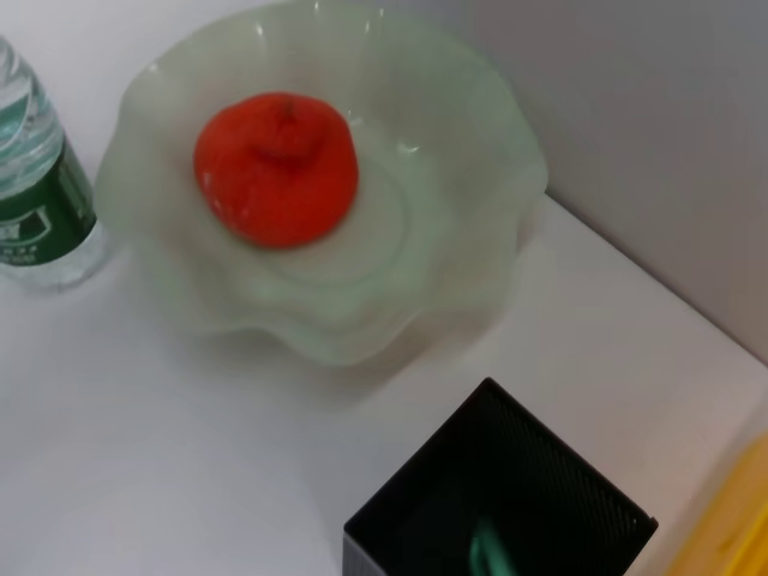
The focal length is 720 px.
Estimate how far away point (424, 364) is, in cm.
37.2
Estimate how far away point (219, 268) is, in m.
0.382
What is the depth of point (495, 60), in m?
0.403
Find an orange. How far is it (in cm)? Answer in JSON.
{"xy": [276, 168], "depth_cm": 35.9}
